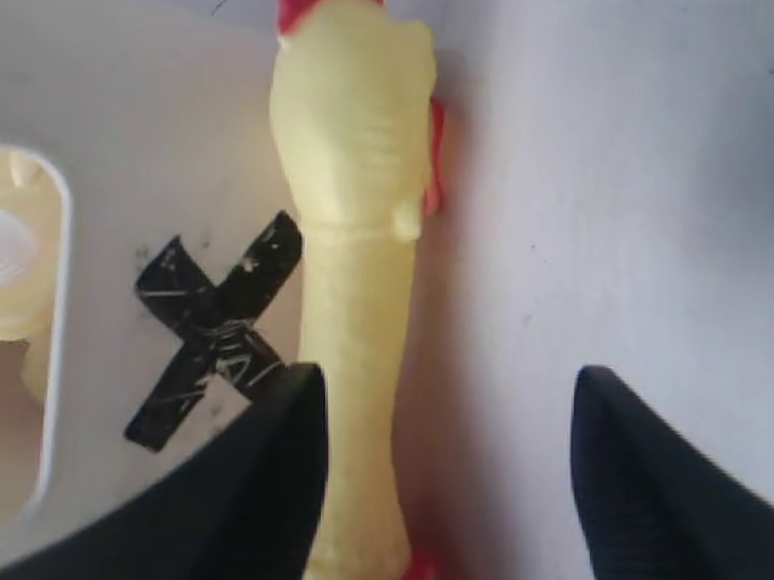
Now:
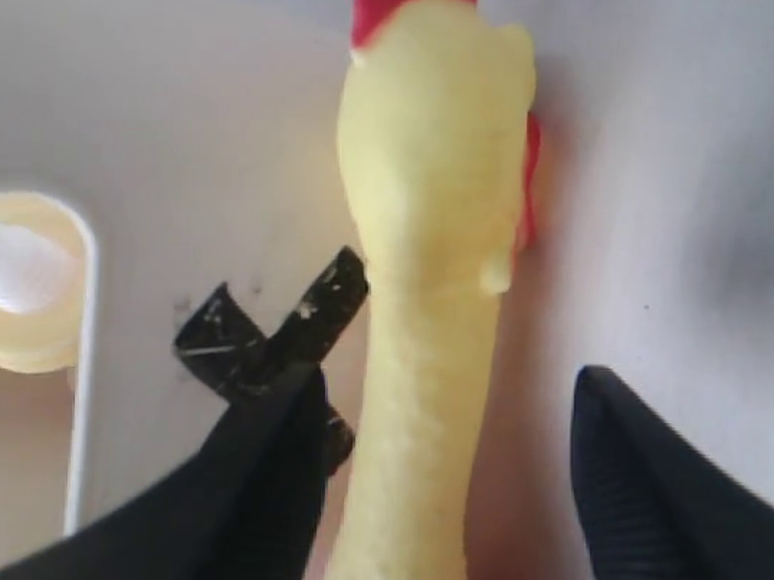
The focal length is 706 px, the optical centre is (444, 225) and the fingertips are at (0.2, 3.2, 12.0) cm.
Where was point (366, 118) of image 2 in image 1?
[293, 92]
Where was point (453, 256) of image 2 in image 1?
[371, 205]
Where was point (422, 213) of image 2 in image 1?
[342, 168]
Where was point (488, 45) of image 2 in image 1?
[393, 35]
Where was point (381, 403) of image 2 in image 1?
[317, 332]
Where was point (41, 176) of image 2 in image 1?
[29, 134]
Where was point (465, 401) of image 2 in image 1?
[389, 328]
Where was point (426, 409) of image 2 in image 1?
[354, 334]
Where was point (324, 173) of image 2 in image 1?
[260, 147]
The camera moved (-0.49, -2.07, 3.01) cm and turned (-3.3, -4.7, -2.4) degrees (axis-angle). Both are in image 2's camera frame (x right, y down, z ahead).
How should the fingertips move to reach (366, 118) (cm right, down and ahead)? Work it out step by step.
Same point in image 1: (293, 92)
Lens distortion: small
Corrected for the turn = (293, 92) rotated by (3.3, 4.7, 2.4) degrees = (358, 46)
Parallax in y = 46 - 118 = -72 px
Pixels from centre = 46 - 225 = -179 px
Depth = (focal length * move down - pixels from centre * move ahead) / parallax = (706 * (-2.07) - (-179) * 3.01) / (-72) = (-1461.42 - (-538.79)) / (-72) = -922.63 / (-72) = 12.8 cm
Right of the camera = (x - centre x) * depth / focal length = (366 - 444) * 12.8 / 706 = -1.4 cm
Down from the camera = (y - centre y) * depth / focal length = (118 - 225) * 12.8 / 706 = -1.9 cm
From the fingertips = (right, down, depth) - fingertips = (-1.4, -1.9, 12.8) - (0.2, 3.2, 12.0) = (-1.6, -5.1, 0.8) cm
Between the fingers? no
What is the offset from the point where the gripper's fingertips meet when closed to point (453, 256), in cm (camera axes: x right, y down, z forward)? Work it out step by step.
Same point in image 1: (371, 205)
Lens distortion: small
Corrected for the turn = (371, 205) rotated by (3.3, 4.7, 2.4) degrees = (431, 163)
Parallax in y = 163 - 256 = -93 px
Pixels from centre = 163 - 225 = -62 px
Depth = (focal length * move down - pixels from centre * move ahead) / parallax = (706 * (-2.07) - (-62) * 3.01) / (-93) = (-1461.42 - (-186.62)) / (-93) = -1274.8 / (-93) = 13.7 cm
Right of the camera = (x - centre x) * depth / focal length = (453 - 444) * 13.7 / 706 = 0.2 cm
Down from the camera = (y - centre y) * depth / focal length = (256 - 225) * 13.7 / 706 = 0.6 cm
From the fingertips = (right, down, depth) - fingertips = (0.2, 0.6, 13.7) - (0.2, 3.2, 12.0) = (0.0, -2.6, 1.7) cm
Between the fingers? no
